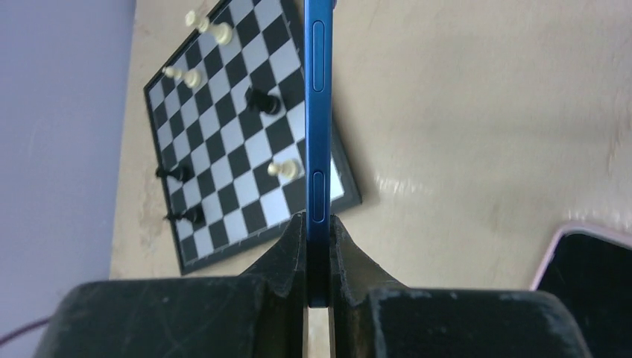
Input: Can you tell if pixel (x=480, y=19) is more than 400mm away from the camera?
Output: no
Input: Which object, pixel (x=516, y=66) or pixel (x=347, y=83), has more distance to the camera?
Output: pixel (x=347, y=83)
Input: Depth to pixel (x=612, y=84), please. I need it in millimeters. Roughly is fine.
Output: 211
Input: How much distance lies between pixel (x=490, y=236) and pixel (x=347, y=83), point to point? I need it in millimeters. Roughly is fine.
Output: 192
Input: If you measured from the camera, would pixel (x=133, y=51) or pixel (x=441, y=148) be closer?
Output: pixel (x=441, y=148)
